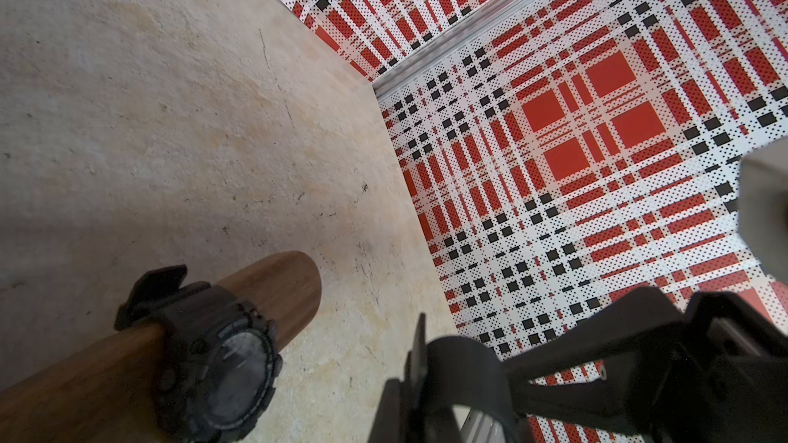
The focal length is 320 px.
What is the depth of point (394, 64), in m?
0.816
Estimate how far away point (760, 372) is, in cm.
9.9
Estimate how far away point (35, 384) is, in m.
0.097
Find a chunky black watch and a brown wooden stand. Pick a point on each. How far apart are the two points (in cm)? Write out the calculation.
Chunky black watch: at (220, 371), depth ≈ 12.7 cm
Brown wooden stand: at (66, 436), depth ≈ 9.4 cm
Offset across the image ≈ 2.6 cm
Depth offset = 12.7 − 9.4 = 3.3 cm
Straight-line distance = √(offset across the image² + depth offset²) = √(2.6² + 3.3²) = 4.2 cm
